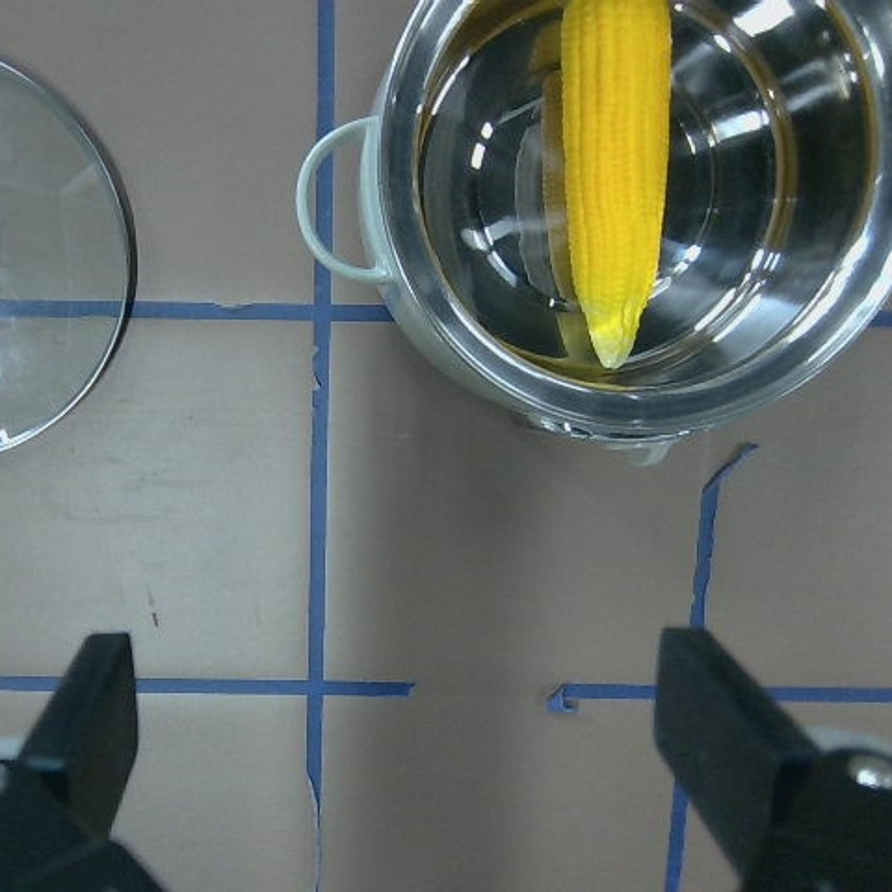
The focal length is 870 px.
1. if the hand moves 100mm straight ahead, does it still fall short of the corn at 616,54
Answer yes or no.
Yes.
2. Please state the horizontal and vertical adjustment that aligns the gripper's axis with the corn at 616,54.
Right by 112mm and up by 163mm.
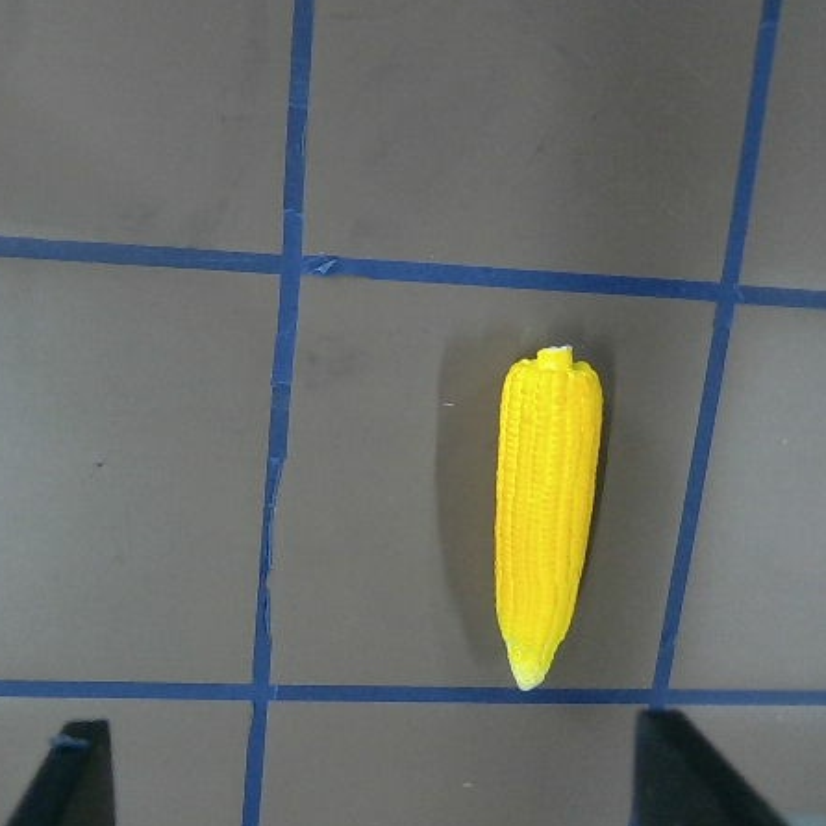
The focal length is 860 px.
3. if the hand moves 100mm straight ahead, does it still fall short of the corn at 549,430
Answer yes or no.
Yes.
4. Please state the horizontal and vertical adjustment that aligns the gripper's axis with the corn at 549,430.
Right by 107mm and up by 27mm.
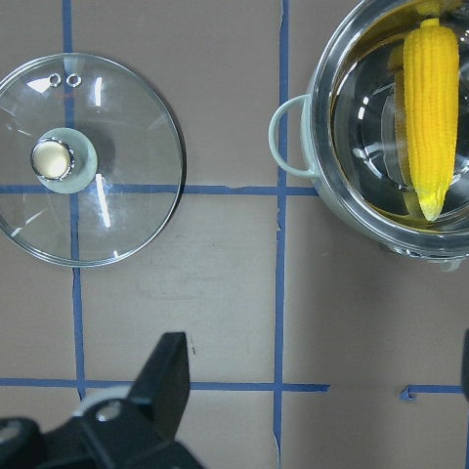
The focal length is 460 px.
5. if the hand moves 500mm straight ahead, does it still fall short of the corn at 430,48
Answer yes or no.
No.
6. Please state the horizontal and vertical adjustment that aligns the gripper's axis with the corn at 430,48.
Right by 106mm and up by 148mm.
